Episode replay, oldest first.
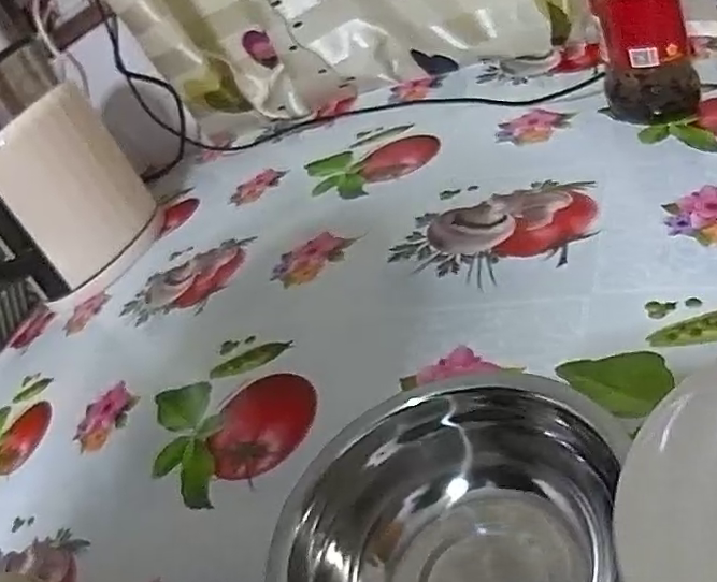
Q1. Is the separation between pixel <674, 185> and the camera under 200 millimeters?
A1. no

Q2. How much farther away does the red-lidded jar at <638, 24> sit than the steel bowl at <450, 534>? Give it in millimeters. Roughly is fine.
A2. 151 millimeters

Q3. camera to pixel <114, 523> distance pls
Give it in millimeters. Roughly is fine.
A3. 330 millimeters

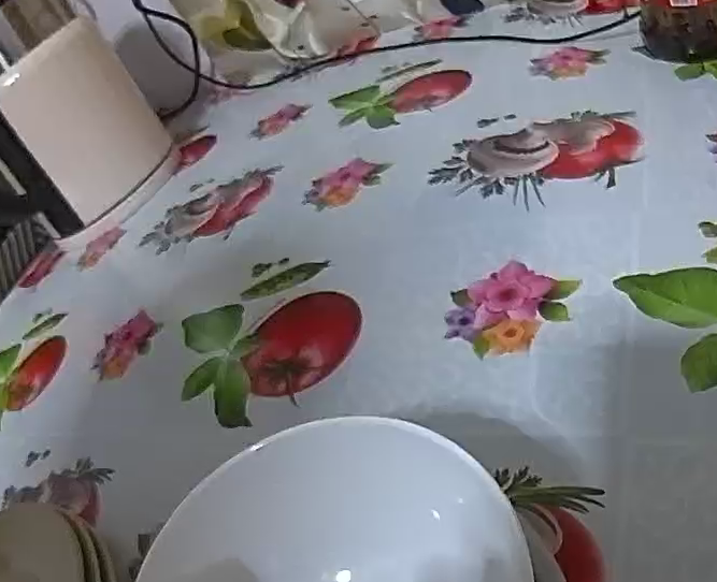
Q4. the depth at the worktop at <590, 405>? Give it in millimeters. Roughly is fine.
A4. 228 millimeters

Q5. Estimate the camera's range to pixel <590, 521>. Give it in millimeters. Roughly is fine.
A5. 195 millimeters

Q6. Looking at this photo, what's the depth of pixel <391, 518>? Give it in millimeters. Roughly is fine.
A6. 156 millimeters

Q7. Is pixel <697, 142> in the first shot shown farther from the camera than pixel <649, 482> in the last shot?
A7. yes

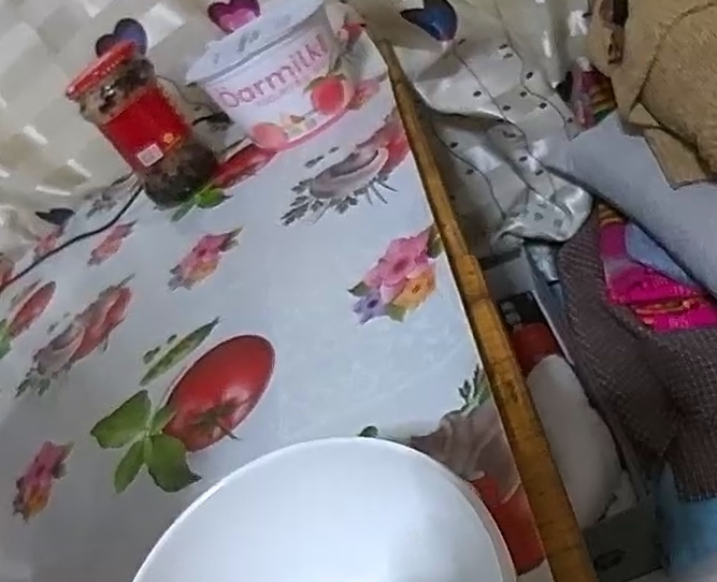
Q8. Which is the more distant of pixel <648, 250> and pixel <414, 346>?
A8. pixel <648, 250>

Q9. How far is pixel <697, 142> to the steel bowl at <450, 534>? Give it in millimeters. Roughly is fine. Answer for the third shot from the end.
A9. 298 millimeters

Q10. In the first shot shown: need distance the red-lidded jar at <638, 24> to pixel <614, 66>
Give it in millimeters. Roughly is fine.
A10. 38 millimeters

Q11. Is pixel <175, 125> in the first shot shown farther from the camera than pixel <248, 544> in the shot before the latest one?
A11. yes

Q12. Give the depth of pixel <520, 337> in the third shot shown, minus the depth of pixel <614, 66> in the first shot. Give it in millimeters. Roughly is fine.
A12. 203 millimeters

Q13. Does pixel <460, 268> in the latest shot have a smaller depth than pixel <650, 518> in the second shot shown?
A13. no

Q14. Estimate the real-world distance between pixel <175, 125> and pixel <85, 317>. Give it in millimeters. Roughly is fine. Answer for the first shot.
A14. 257 millimeters

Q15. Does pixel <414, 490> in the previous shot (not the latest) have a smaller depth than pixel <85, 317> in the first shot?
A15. yes

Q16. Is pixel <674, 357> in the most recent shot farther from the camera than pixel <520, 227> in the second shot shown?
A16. yes

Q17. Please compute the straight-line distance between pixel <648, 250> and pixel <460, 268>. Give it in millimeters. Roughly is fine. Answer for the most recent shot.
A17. 327 millimeters

